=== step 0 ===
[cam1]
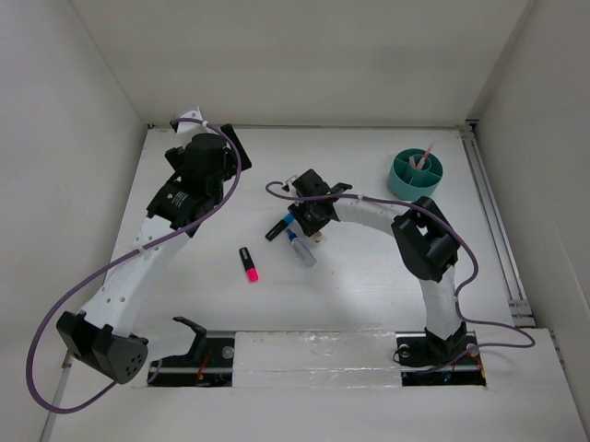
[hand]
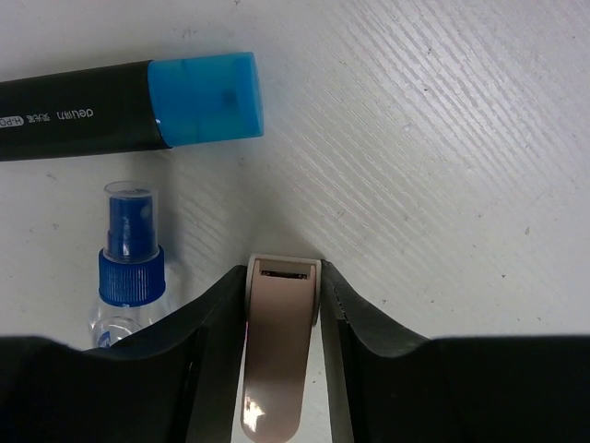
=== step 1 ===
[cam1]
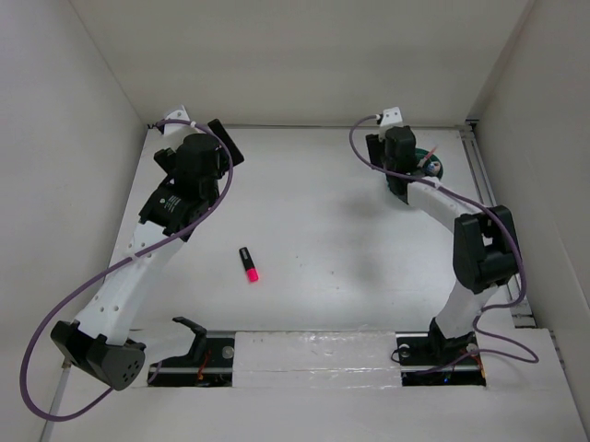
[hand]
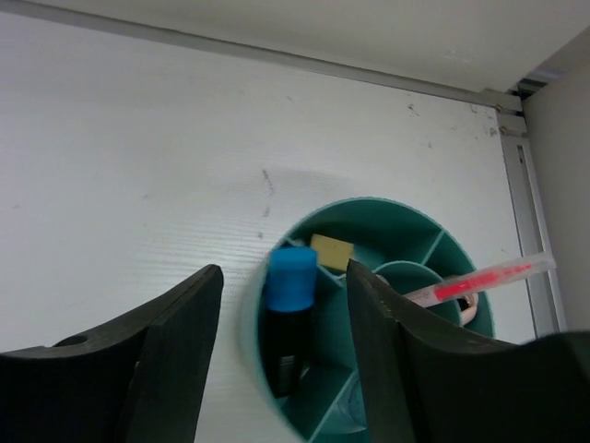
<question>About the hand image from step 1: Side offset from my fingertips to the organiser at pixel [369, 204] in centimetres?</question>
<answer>5.1 cm right.</answer>
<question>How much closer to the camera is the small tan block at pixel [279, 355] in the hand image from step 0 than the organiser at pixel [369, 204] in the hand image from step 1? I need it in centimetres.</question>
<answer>10.3 cm.</answer>
